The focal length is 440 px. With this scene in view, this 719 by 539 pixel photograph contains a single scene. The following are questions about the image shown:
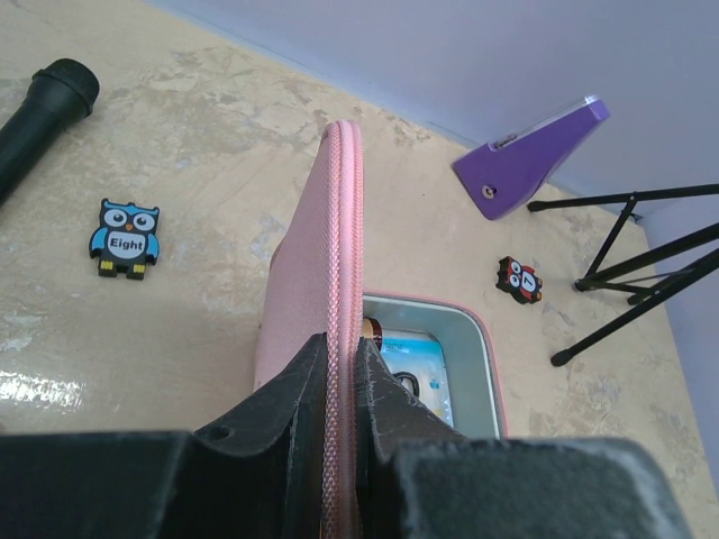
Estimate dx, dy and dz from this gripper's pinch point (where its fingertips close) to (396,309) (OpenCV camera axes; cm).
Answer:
(3.7, 1.2, 29.0)

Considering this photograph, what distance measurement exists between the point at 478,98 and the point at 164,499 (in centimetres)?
72.0

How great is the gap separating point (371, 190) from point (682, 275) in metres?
0.400

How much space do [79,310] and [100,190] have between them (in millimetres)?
119

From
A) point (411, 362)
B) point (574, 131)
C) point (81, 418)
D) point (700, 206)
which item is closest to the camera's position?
point (81, 418)

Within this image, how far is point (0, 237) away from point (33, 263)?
0.105 ft

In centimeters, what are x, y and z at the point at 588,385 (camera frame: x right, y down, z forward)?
(32.1, 16.3, 63.0)

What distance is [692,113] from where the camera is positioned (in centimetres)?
68.3

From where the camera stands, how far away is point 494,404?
1.419 feet

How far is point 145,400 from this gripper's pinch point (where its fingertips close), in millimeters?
289

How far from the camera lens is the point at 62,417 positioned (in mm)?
332

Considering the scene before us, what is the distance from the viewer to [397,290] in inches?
20.88

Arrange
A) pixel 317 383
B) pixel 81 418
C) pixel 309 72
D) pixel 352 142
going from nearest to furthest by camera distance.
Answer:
1. pixel 317 383
2. pixel 352 142
3. pixel 81 418
4. pixel 309 72

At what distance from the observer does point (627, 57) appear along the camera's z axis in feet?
1.970

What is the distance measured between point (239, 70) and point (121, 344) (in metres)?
0.363

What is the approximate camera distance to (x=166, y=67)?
49.4 centimetres

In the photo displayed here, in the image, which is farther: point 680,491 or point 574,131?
point 680,491

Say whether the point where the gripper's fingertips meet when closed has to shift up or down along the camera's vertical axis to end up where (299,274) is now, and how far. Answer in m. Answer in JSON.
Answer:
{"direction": "up", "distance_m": 0.024}

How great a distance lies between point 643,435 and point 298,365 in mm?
720

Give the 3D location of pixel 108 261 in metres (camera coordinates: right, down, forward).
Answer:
(-0.221, -0.010, 0.372)

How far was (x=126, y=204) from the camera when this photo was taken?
39.8 centimetres

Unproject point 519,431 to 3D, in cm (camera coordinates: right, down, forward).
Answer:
(18.9, 19.6, 53.8)

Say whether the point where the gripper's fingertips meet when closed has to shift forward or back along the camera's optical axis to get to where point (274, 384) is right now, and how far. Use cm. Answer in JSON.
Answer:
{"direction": "back", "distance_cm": 4.8}

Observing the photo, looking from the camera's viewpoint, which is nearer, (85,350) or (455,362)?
(85,350)

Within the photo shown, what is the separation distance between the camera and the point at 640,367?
708 millimetres

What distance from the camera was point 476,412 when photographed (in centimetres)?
44.9

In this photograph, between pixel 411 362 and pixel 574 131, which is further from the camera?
pixel 574 131
